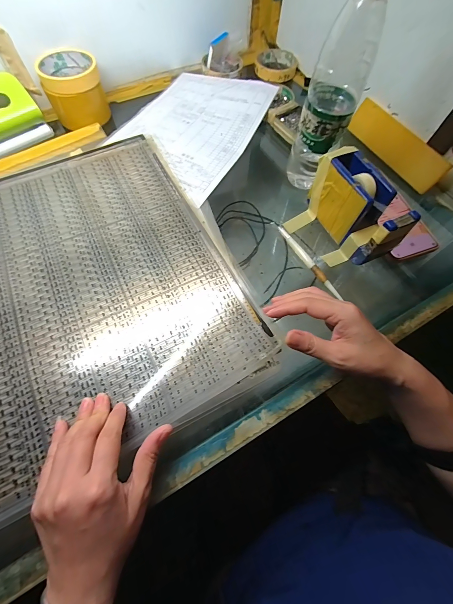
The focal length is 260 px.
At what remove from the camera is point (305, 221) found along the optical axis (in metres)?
0.394

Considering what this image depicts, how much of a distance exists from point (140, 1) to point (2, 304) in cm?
55.5

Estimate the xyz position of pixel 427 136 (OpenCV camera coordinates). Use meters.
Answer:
(0.309, -0.254, 0.407)

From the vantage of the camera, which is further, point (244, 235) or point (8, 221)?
point (244, 235)

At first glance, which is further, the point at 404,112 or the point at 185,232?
the point at 404,112

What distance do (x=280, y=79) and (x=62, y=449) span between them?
708 mm

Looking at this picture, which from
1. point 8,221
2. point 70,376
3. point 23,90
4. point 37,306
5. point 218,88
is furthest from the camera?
point 218,88

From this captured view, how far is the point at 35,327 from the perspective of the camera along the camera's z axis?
0.306 metres

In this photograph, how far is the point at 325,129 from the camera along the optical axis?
0.327 meters

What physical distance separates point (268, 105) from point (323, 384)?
481 mm

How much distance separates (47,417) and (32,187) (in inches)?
13.29

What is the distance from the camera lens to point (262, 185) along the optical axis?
0.939 metres

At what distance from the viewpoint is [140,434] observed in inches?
10.02

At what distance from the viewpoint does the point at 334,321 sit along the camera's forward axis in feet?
0.865

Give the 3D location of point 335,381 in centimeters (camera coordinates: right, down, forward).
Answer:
(12.3, 9.0, 29.9)

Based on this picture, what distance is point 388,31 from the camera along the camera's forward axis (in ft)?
1.283

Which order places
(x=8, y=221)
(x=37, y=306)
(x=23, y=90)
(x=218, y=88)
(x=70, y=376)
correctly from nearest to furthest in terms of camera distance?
(x=70, y=376), (x=37, y=306), (x=8, y=221), (x=23, y=90), (x=218, y=88)

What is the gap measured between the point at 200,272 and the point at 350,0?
11.92 inches

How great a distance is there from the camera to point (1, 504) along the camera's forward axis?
241mm

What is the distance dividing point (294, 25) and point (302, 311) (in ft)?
2.055

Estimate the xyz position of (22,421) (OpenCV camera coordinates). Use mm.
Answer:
(-206, 121, 267)

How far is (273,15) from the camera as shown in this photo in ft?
1.816

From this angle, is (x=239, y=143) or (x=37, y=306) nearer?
(x=37, y=306)
